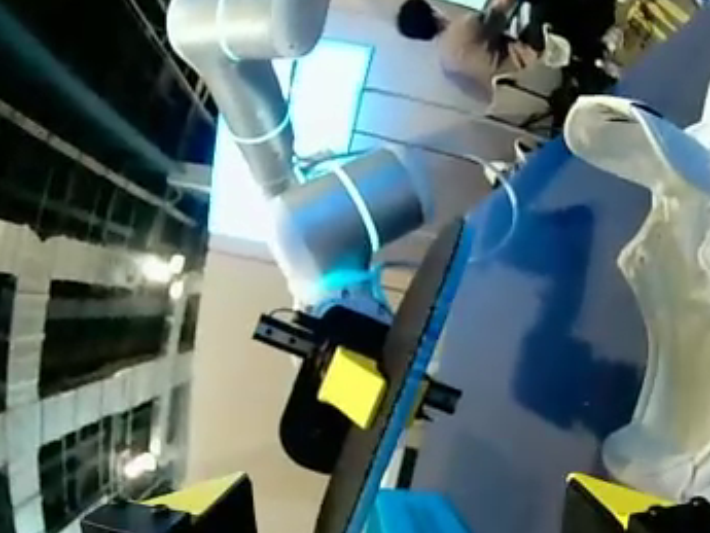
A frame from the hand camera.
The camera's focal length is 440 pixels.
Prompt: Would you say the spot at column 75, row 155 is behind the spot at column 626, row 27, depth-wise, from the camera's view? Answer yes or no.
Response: yes

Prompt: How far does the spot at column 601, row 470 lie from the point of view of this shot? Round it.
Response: 0.3 m

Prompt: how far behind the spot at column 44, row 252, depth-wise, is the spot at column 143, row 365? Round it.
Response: 2.2 m

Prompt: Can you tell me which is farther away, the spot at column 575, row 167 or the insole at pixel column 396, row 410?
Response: the spot at column 575, row 167

